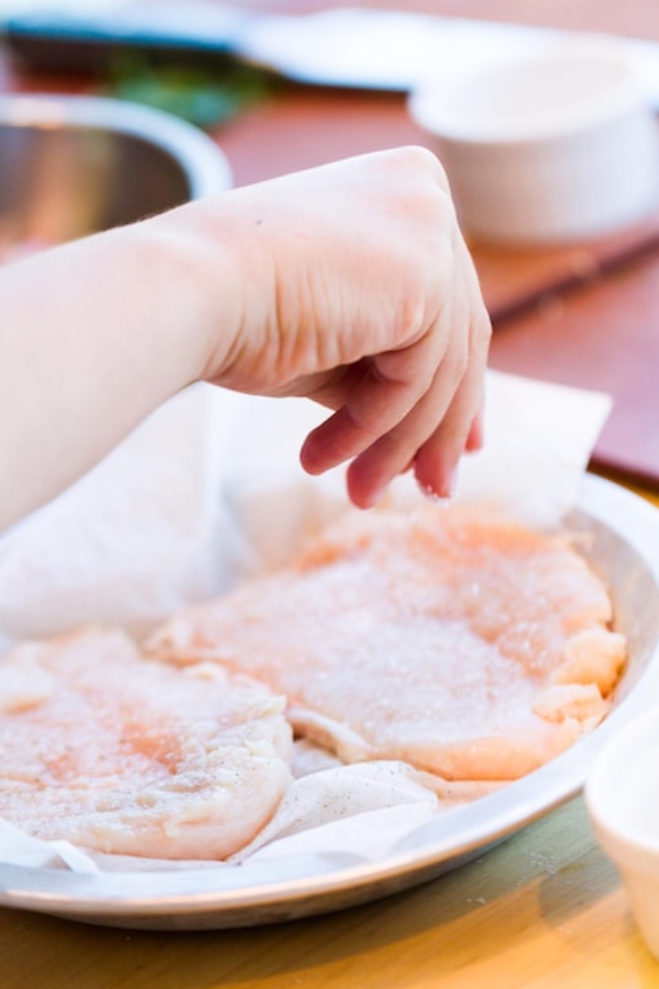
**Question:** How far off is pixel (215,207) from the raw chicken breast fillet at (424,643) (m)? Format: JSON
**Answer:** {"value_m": 0.166}

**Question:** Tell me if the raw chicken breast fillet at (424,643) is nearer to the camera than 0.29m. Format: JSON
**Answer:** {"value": false}

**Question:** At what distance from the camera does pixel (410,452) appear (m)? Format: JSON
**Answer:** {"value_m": 0.693}

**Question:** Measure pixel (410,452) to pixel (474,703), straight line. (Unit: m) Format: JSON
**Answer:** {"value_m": 0.083}

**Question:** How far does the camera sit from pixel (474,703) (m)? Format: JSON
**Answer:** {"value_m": 0.675}

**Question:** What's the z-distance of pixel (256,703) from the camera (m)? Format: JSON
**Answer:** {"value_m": 0.686}

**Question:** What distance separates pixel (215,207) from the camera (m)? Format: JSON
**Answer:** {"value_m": 0.627}

